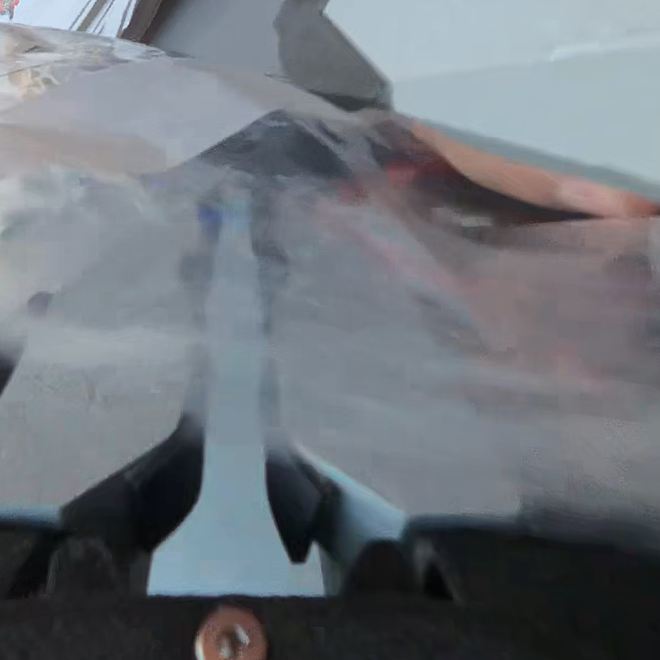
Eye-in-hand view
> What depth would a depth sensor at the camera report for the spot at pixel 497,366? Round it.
The camera is 9 centimeters from the spot at pixel 497,366.
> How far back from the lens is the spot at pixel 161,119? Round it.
10 centimeters, roughly.
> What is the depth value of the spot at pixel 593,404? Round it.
Around 8 centimeters.
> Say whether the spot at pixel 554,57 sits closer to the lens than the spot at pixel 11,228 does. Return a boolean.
true
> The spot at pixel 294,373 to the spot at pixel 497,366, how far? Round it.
Close to 3 centimeters.
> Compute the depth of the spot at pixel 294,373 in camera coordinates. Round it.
Estimated at 8 centimeters.
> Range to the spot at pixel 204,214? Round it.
Its depth is about 9 centimeters.
